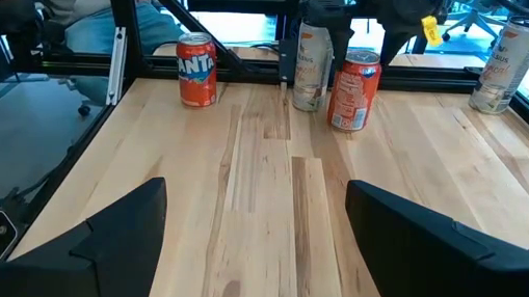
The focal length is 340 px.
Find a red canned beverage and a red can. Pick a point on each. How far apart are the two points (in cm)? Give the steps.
Red canned beverage: pixel (195, 47), depth ≈ 54.4 cm
Red can: pixel (356, 80), depth ≈ 48.7 cm
Offset in the image plane ≈ 24.7 cm
Depth offset = 54.4 - 48.7 = 5.7 cm
Distance = √(offset in the image plane² + depth offset²) = √(24.7² + 5.7²) = 25.3 cm
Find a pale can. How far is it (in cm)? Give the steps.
Position in the image: (525, 31)
Edge pixels: (492, 54), (525, 73)
Apparent span = √((525 - 492)² + (73 - 54)²) = 38 px
Real span ≈ 5.9 cm
Distance from the camera = focal length · real span / apparent span = 340 · 5.9 / 38 = 52.8 cm
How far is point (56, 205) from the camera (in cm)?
43.2
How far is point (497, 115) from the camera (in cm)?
59.5
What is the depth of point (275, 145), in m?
0.53
